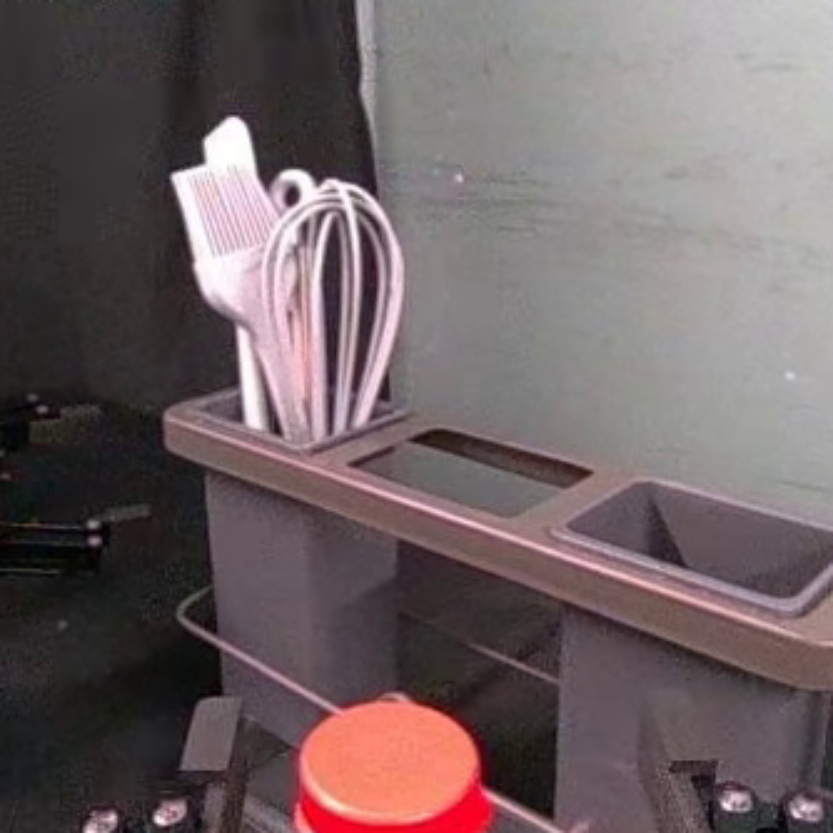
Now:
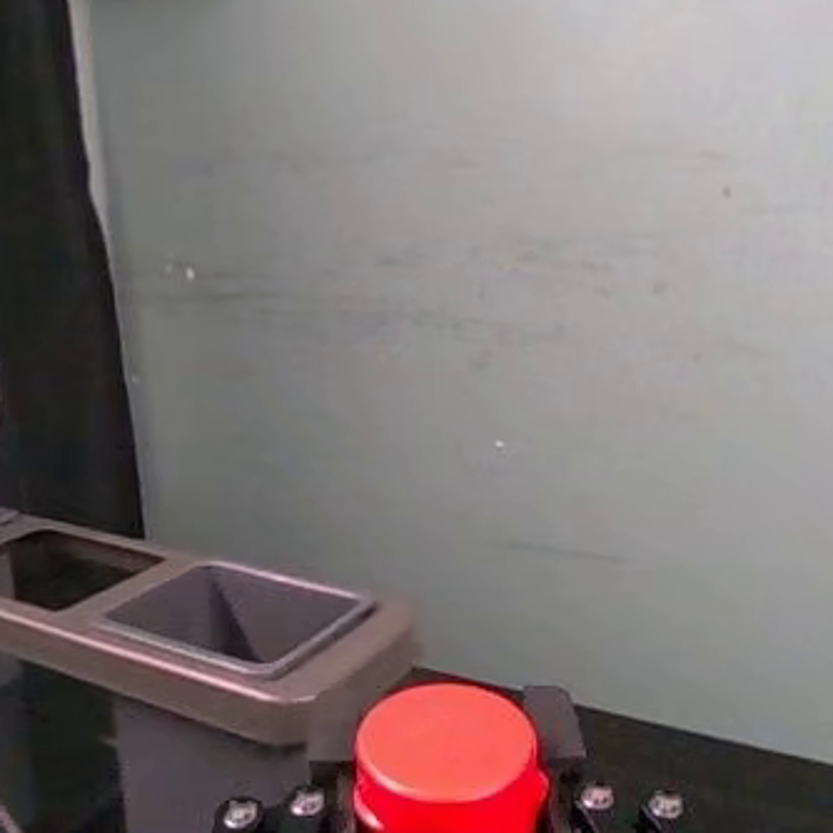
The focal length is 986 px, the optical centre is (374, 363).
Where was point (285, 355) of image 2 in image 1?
[554, 267]
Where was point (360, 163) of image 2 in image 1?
[658, 65]
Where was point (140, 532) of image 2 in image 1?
hidden
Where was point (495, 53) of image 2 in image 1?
out of view
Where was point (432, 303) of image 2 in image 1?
[727, 219]
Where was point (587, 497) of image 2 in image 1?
out of view
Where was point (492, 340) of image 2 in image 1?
[792, 263]
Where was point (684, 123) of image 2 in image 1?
out of view
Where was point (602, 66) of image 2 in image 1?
out of view
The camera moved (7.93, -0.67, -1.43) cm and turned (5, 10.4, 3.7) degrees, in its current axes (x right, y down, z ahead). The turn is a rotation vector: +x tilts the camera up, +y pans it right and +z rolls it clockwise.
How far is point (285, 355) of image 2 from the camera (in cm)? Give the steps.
Same point in image 1: (554, 267)
Lens distortion: small
With the camera's turn undone = (554, 267) rotated by (-5, -10.4, -3.7) degrees = (369, 349)
Disparity in x = 369 − 285 = 84 px
Pixels from centre = 369 − 374 = -5 px
Depth = (focal length × move right − pixels from centre × move ahead) ÷ disparity = (986 × 7.93 − (-5) × (-1.43)) ÷ 84 = (7818.98 − 7.15) ÷ 84 = 7811.83 ÷ 84 = 93.0 cm
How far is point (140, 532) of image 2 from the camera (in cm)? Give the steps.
Same point in image 1: hidden, so can't triangulate
Depth by eye ≈ 103.5 cm
